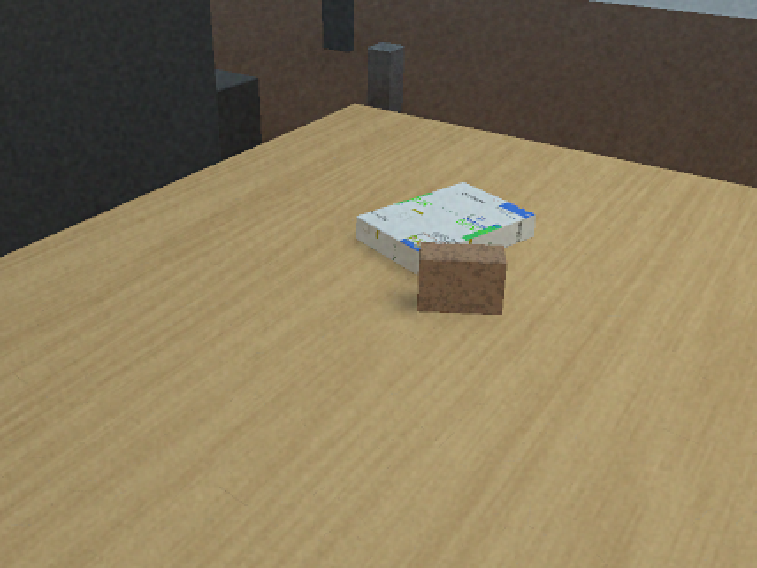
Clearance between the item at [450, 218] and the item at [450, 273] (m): 0.020 m
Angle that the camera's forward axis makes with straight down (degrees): 60°
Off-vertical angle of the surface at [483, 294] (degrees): 0°
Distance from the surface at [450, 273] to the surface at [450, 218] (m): 0.110 m
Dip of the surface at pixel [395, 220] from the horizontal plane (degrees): 0°
